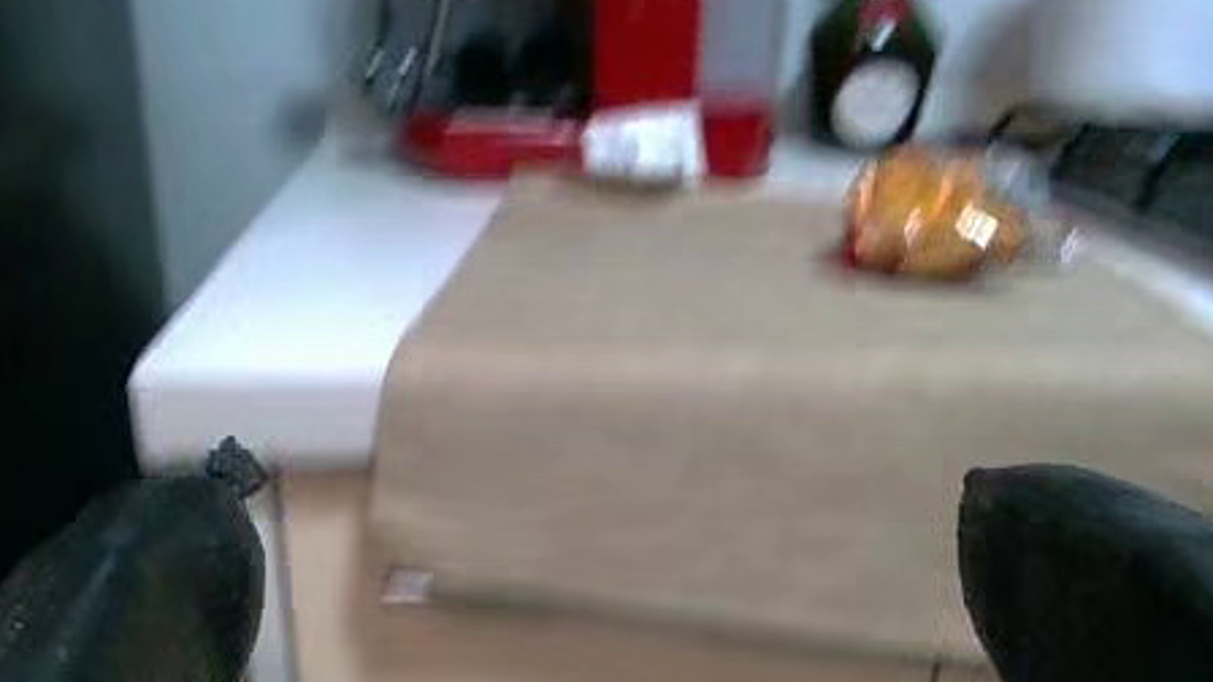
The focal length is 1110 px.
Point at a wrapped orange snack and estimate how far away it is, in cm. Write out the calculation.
Location: (940, 215)
Edges: (846, 202), (1030, 228)
Size in pixels = sqrt((1030 - 846)^2 + (228 - 202)^2) = 186 px
Physical size ≈ 8.1 cm
Depth = focal length * physical size / size in pixels = 1110 * 8.1 / 186 = 48.3 cm
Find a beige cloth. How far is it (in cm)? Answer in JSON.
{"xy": [808, 420], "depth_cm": 41.3}
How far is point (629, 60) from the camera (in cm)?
68.4
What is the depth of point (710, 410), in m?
0.411
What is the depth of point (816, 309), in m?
0.479
